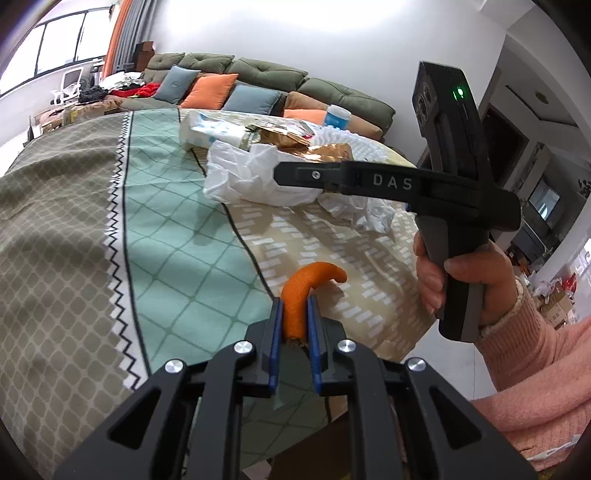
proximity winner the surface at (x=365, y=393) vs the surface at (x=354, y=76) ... the surface at (x=365, y=393)
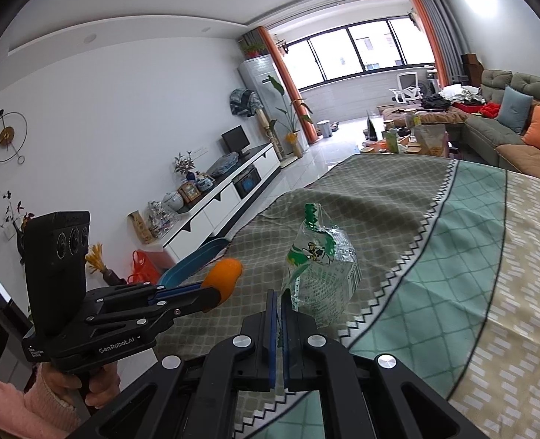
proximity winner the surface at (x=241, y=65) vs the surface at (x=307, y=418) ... the surface at (x=307, y=418)
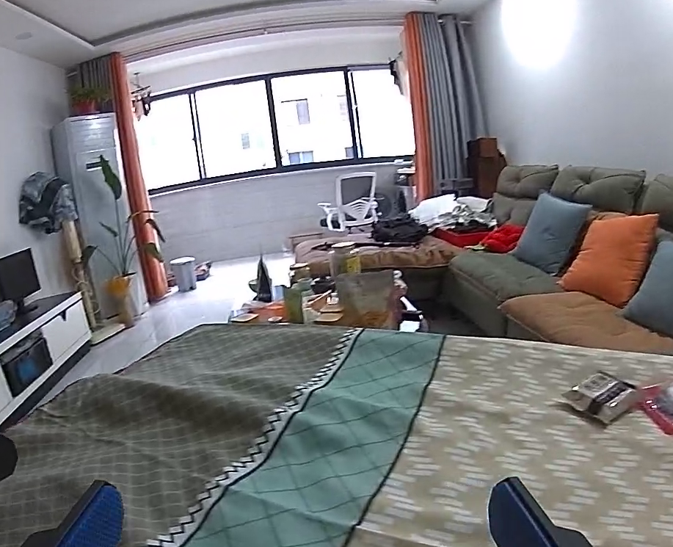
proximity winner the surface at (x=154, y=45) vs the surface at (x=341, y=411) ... the surface at (x=341, y=411)
